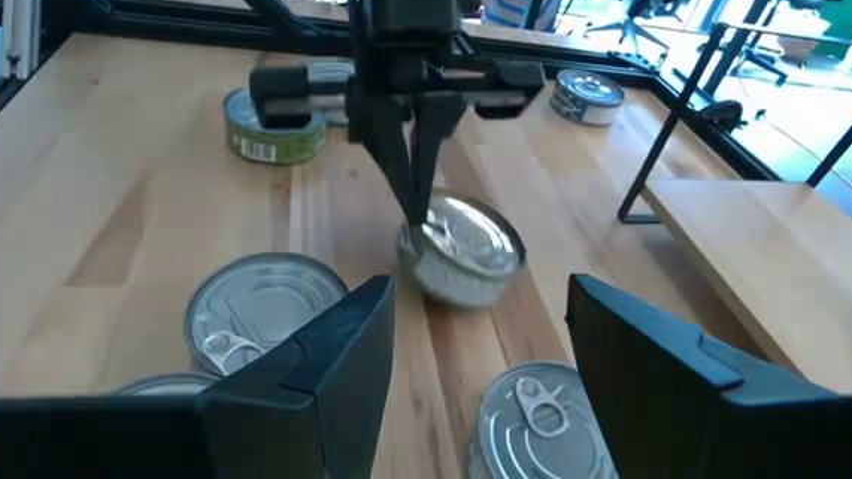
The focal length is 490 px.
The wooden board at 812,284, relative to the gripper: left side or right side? Right
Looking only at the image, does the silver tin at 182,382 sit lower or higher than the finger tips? Lower
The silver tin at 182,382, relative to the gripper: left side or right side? Left
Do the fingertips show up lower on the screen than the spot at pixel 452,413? No
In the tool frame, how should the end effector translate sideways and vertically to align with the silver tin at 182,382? Left 5.1 in, down 3.8 in
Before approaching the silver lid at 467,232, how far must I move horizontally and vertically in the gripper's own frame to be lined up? Right 0.2 in, down 2.7 in
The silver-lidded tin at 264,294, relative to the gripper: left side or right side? Left
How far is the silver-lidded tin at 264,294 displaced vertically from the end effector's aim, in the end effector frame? Down 3.2 in
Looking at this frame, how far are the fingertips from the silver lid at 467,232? 8.3 in
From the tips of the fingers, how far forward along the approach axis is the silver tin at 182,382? 3.3 in
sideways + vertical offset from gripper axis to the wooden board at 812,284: Right 10.2 in, down 4.6 in
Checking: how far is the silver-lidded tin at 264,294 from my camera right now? 10.5 in
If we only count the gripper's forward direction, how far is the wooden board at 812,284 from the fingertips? 8.5 in
